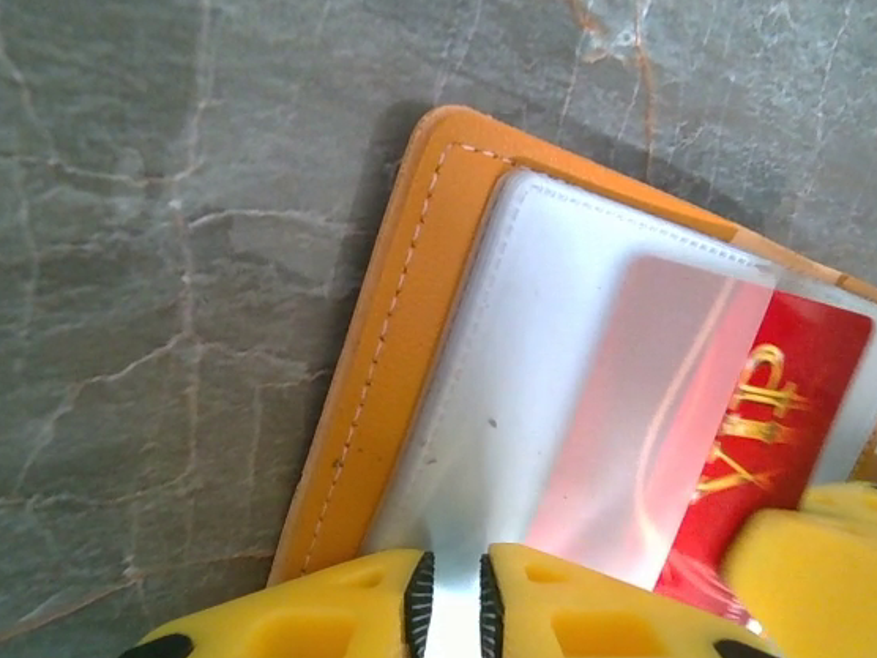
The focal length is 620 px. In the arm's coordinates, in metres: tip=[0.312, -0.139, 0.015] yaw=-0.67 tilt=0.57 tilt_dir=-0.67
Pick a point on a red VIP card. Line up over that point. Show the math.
Red VIP card: at (808, 341)
Where the gripper would land: (449, 572)
Error right in the picture ≈ 0.066 m
Error up in the picture ≈ 0.025 m
Picture right, in the arm's axes = (cos(yaw), sin(yaw)) = (cos(-0.67), sin(-0.67)) = (0.784, -0.621)
Picture up, in the arm's axes = (-sin(yaw), cos(yaw)) = (0.621, 0.784)
Move = error right × picture right + error up × picture up = 0.066 × (0.784, -0.621) + 0.025 × (0.621, 0.784) = (0.067, -0.021) m
New position = tip + move = (0.312, -0.139) + (0.067, -0.021) = (0.379, -0.160) m
Length of the move = √(0.067² + (-0.021)²) = 0.070 m
Lined up already (within 0.02 m)? 0.070 ≥ 0.02, so no
